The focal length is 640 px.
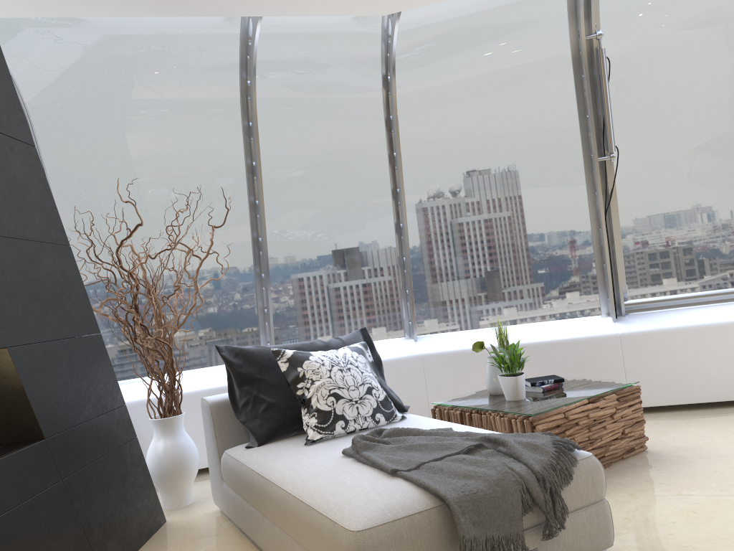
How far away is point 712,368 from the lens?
15.4ft

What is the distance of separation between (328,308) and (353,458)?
2.70 meters

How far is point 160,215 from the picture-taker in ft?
16.0

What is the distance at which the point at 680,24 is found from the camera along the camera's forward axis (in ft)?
15.2

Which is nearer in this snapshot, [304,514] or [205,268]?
[304,514]

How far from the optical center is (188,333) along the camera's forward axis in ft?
16.9

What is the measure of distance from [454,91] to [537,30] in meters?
0.76

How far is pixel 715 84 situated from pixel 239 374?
399 centimetres

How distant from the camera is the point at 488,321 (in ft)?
18.4

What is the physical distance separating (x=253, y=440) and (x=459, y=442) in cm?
136

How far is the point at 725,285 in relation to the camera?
16.7ft

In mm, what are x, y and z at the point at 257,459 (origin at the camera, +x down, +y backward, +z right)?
(921, -3184, -547)

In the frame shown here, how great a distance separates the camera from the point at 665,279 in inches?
204

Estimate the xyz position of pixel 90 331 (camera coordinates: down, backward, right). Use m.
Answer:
(0.28, -3.14, -1.37)

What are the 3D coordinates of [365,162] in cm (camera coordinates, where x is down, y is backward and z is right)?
(-94, -530, -1)

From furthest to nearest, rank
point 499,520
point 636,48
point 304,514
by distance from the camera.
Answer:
point 636,48
point 304,514
point 499,520

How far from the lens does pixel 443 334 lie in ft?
18.4

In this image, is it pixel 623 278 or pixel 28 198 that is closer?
pixel 28 198

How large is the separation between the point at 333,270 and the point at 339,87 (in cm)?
150

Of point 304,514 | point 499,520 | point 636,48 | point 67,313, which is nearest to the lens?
point 499,520

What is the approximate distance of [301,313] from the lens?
543cm

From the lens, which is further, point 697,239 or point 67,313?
point 697,239

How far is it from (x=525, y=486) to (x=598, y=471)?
0.43 m
